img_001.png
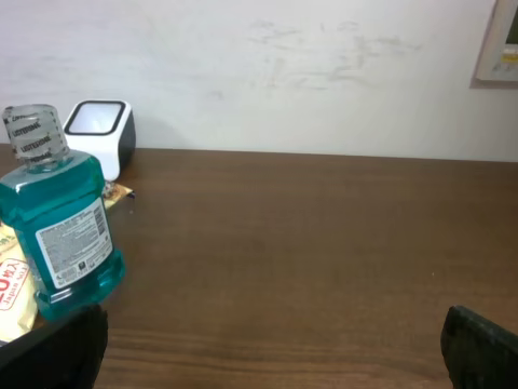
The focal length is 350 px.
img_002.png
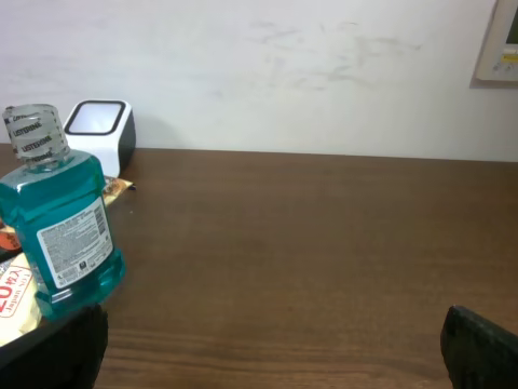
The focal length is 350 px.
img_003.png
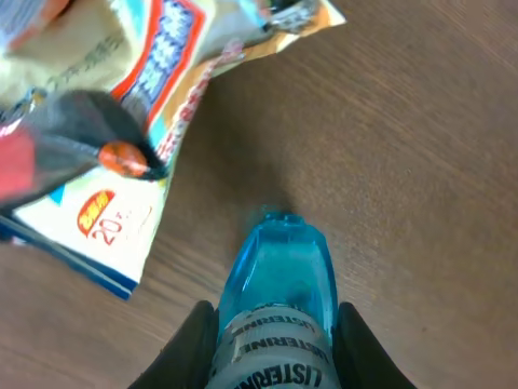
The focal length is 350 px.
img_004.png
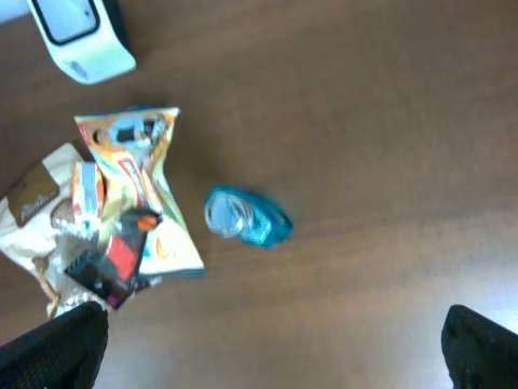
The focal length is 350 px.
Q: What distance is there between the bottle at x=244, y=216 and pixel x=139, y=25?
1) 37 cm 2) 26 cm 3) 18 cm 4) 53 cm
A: 1)
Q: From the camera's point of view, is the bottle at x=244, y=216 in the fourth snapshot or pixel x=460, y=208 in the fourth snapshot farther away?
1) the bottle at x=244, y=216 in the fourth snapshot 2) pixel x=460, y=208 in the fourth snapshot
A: 2)
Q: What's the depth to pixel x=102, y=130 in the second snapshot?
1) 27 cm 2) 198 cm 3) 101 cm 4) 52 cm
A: 4)
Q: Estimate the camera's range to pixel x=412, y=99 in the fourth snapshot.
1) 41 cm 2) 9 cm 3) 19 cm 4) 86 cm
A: 1)
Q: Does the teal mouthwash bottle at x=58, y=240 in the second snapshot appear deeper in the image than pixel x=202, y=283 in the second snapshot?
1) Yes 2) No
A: 2)
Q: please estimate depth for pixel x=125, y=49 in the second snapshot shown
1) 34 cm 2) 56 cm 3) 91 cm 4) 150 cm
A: 2)
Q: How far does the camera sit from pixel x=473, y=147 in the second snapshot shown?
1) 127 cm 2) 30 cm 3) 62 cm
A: 3)
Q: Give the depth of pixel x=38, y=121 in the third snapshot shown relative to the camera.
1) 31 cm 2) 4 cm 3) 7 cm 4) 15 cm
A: 4)
